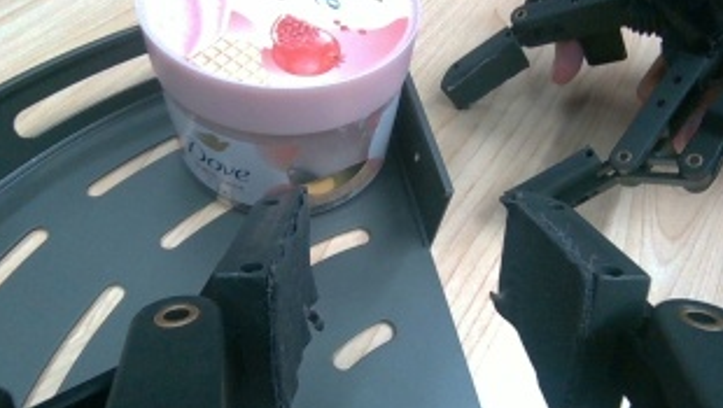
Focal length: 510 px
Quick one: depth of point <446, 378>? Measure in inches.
The depth is 6.9 inches.

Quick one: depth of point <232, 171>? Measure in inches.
The depth is 7.2 inches.

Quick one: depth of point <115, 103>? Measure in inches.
The depth is 8.7 inches.

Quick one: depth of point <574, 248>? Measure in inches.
The depth is 3.2 inches.

